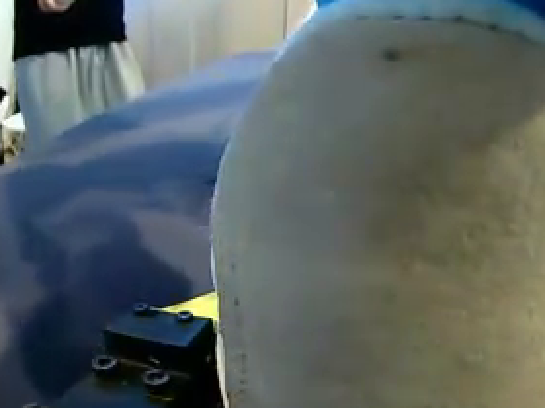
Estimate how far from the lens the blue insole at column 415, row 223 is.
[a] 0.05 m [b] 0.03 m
[a] 0.05 m
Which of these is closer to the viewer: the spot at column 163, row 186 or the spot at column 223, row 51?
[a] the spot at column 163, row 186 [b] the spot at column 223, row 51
[a] the spot at column 163, row 186
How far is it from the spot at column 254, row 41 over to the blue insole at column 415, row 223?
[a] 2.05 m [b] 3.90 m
[a] 2.05 m
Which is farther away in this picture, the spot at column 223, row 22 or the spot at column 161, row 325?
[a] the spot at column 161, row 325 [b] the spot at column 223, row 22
[b] the spot at column 223, row 22
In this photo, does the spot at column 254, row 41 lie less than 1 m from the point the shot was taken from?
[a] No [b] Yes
[a] No
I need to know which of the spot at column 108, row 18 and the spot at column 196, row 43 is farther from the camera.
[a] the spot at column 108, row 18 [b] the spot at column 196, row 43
[b] the spot at column 196, row 43
